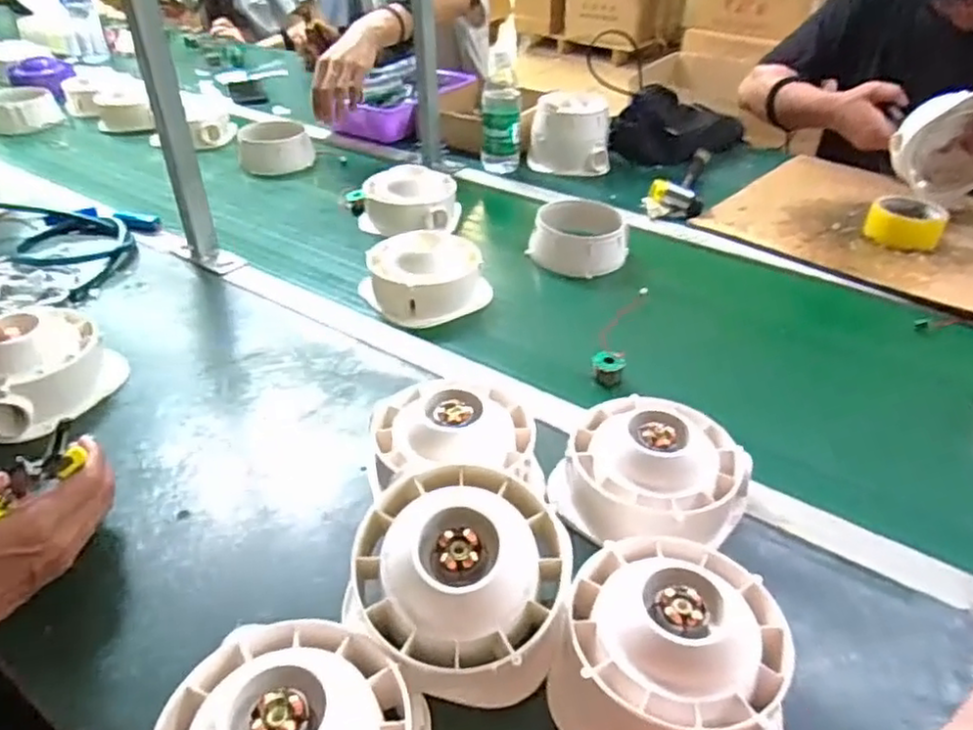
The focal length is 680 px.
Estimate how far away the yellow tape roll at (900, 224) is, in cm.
91.8
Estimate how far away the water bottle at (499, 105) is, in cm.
109.0
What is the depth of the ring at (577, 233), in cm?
88.8
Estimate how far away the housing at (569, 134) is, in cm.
113.7
